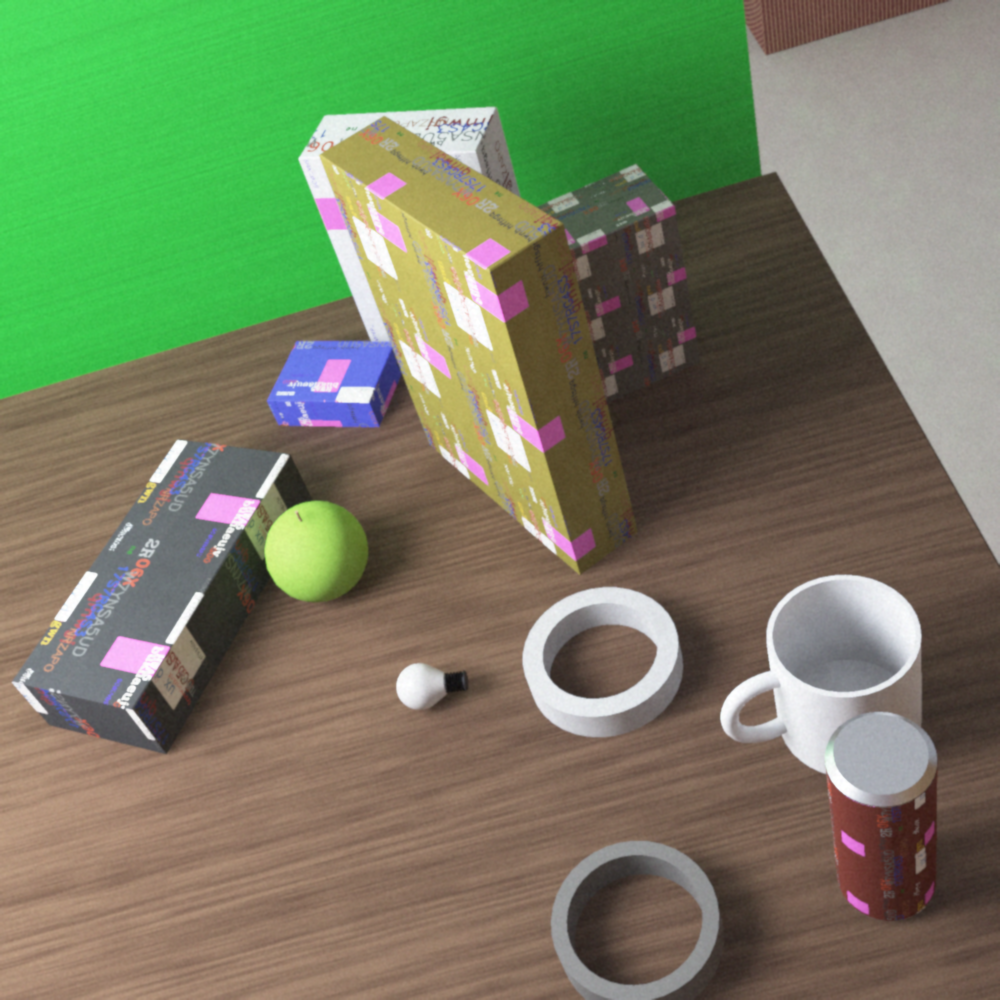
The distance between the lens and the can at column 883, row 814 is sixty-five centimetres.
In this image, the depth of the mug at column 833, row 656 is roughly eighty-five centimetres.
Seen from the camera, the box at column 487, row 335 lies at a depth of eighty-two centimetres.
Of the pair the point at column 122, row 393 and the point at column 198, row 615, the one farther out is the point at column 122, row 393.
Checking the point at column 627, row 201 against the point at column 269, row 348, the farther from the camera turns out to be the point at column 269, row 348.
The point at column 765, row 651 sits eighty-seven centimetres from the camera.
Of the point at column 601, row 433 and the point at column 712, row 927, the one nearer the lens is the point at column 712, row 927.
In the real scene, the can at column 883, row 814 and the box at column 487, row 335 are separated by thirty-six centimetres, point to point.
